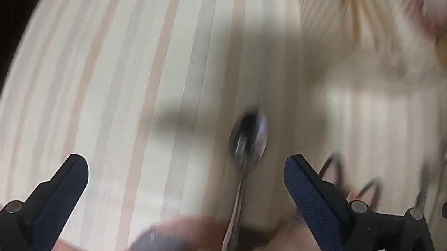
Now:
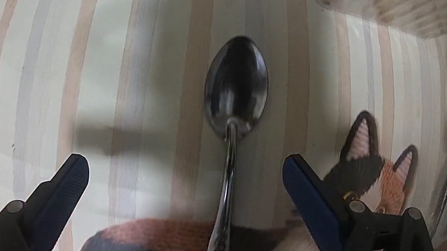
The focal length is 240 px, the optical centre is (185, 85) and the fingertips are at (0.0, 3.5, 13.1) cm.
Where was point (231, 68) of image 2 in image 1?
[246, 122]
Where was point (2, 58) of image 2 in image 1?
[86, 99]
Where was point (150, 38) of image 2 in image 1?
[201, 82]
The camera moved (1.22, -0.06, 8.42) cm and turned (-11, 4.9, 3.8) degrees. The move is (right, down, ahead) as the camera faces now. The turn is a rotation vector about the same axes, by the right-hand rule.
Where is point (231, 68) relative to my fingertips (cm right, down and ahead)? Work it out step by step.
Match in image 1: (246, 122)
Lens distortion: small
Without the rotation = (246, 122) rotated by (11, -4.9, -3.8) degrees = (225, 72)
Parallax in x = 225 - 231 = -6 px, too small to triangulate
Estimated depth ≈ 12.4 cm
Right of the camera = (x - centre x) · depth / focal length = (231 - 185) · 12.4 / 240 = 2.4 cm
Down from the camera = (y - centre y) · depth / focal length = (68 - 85) · 12.4 / 240 = -0.9 cm
From the fingertips = (right, down, depth) - fingertips = (2.4, -0.9, 12.4) - (0.0, 3.5, 13.1) = (2.4, -4.4, -0.7) cm
Between the fingers? no
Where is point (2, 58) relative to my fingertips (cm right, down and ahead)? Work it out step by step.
Match in image 1: (86, 99)
Lens distortion: too large to triangulate
Estimated depth ≈ 14.1 cm
Right of the camera ≈ -13.7 cm
Down from the camera ≈ -2.1 cm
From the fingertips = (right, down, depth) - fingertips = (-13.7, -2.1, 14.1) - (0.0, 3.5, 13.1) = (-13.7, -5.6, 1.0) cm
Between the fingers? no
